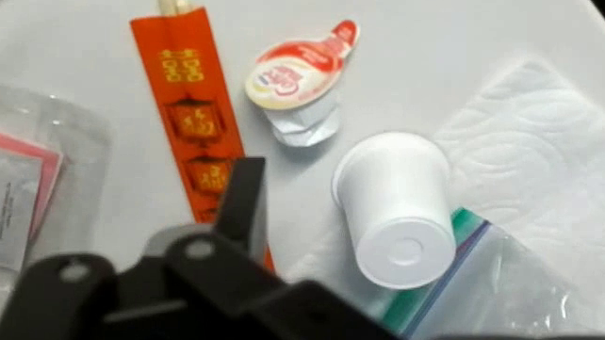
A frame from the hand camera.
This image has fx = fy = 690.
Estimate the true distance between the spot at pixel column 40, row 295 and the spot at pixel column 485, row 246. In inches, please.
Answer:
The direct distance between the spot at pixel column 40, row 295 and the spot at pixel column 485, row 246 works out to 9.5 in.
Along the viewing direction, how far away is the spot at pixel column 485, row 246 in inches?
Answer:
Relative to the camera, the spot at pixel column 485, row 246 sits at a depth of 12.3 in.
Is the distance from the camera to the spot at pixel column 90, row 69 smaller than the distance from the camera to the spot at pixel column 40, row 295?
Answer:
no
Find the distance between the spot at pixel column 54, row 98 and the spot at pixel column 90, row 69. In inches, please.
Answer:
The spot at pixel column 54, row 98 and the spot at pixel column 90, row 69 are 0.8 in apart.
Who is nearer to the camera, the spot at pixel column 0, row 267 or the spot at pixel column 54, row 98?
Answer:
Of the spot at pixel column 0, row 267 and the spot at pixel column 54, row 98, the camera is closer to the spot at pixel column 54, row 98.
